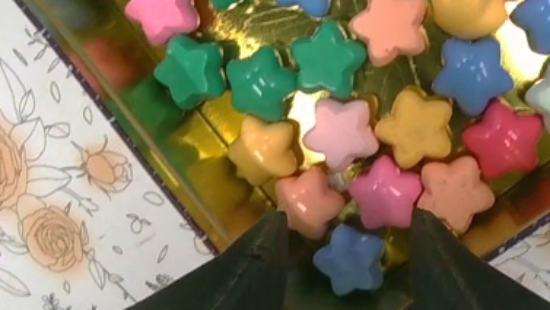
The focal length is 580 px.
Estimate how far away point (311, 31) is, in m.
0.185
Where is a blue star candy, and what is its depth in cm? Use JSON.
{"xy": [353, 258], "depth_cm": 18.6}
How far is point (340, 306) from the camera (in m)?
0.180
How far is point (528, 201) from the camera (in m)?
0.160
